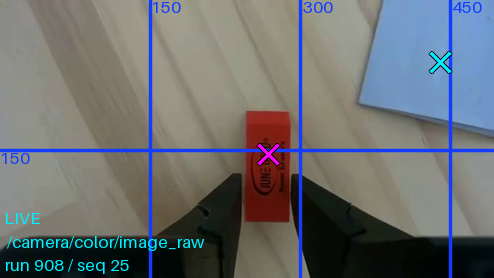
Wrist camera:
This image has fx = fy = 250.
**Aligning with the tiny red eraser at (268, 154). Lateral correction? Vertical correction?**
Left: 0.0 in and up: 0.4 in.

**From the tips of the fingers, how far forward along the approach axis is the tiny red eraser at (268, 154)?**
0.3 in.

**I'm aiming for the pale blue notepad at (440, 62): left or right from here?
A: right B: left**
A

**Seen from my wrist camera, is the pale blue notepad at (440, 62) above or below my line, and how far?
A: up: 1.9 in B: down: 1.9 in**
A

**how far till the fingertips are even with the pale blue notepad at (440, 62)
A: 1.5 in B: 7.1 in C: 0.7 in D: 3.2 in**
A

